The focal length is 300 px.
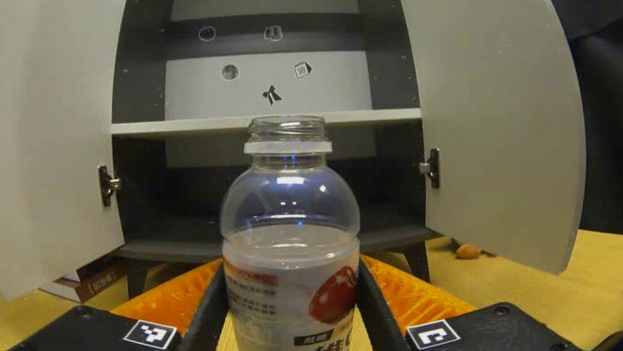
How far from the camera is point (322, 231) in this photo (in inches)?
4.30

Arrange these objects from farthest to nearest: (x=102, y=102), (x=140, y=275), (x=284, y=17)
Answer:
1. (x=284, y=17)
2. (x=140, y=275)
3. (x=102, y=102)

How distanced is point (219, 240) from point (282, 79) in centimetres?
40.1

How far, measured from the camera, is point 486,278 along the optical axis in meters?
0.41

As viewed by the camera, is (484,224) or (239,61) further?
(239,61)

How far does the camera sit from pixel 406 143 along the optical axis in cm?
44.5

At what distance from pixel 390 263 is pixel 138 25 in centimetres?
68.8

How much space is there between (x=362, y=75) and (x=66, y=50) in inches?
22.78

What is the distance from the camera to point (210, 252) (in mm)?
356

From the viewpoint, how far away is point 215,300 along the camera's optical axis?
0.11 meters

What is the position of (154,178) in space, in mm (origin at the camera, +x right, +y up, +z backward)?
(-290, -16, -486)

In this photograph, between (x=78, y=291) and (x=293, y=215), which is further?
(x=78, y=291)

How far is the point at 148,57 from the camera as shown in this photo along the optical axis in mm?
446

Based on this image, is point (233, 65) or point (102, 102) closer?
point (102, 102)

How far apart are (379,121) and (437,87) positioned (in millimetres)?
94

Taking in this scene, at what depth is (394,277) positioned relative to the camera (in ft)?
0.41

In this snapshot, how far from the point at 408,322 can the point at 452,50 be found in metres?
0.32

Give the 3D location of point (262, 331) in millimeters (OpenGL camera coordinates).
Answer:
(-20, -78, -109)

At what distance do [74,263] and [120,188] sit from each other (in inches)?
5.50

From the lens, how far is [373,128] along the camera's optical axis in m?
0.58

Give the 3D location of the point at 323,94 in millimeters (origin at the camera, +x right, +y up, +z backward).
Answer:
(28, 201, -611)

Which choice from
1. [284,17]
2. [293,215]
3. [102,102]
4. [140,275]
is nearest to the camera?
[293,215]

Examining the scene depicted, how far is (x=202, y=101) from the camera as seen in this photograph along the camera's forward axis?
57.3 centimetres
